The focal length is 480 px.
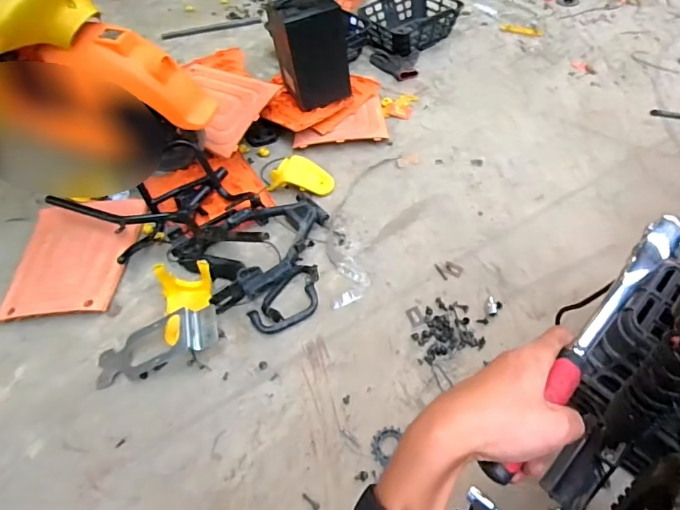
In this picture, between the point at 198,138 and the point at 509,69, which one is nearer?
the point at 198,138

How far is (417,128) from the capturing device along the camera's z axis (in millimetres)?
1343

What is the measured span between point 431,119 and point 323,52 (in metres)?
0.37

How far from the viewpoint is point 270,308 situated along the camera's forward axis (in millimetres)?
1004

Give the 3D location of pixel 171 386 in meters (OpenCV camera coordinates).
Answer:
(-0.311, 0.244, 0.941)

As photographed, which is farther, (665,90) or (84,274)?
(665,90)

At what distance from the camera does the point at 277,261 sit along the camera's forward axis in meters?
1.11

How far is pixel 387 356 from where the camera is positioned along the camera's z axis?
934mm

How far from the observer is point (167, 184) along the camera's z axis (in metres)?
1.25

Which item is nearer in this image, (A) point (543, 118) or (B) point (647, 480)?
(B) point (647, 480)

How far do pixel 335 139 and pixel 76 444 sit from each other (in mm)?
878

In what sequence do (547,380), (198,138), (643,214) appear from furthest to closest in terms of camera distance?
(198,138) > (643,214) > (547,380)

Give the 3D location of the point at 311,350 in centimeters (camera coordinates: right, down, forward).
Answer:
(-5.3, 18.6, 95.7)

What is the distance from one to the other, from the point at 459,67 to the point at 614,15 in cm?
65.2

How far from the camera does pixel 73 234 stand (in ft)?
3.87

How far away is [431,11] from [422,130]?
0.63 m

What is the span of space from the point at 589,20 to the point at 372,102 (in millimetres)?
895

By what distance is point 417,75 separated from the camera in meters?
1.48

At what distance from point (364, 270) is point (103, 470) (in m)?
0.59

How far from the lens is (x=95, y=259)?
1.12 m

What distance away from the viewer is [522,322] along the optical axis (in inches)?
36.77

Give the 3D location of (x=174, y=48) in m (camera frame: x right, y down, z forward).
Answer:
(-0.604, -0.759, 1.765)

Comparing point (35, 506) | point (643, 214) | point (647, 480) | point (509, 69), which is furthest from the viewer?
point (509, 69)
